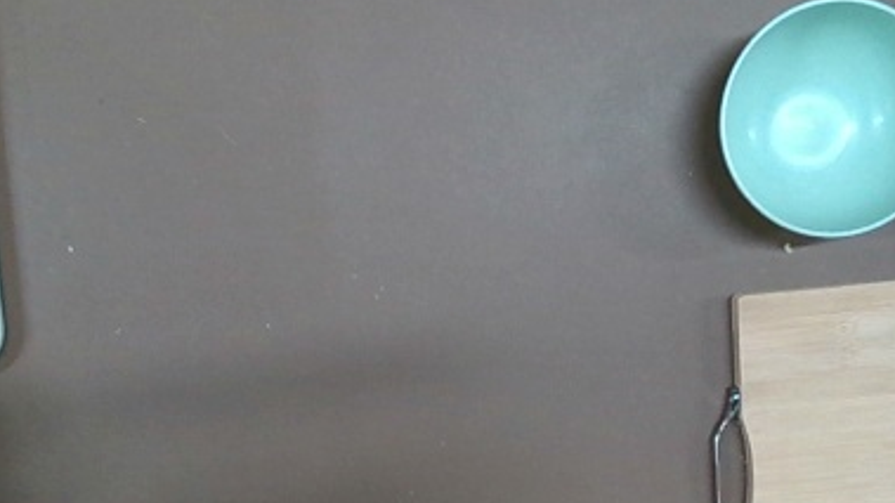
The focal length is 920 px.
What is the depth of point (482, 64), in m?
0.565
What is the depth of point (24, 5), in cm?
56.0
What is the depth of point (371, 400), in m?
0.599
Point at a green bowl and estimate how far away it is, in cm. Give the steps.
Position in the image: (834, 119)
Endpoints: (782, 226), (891, 8)
Apparent span = √((891 - 782)² + (226 - 8)²) = 244 px
Real span ≈ 13.5 cm
Depth = focal length · real span / apparent span = 920 · 13.5 / 244 = 50.9 cm
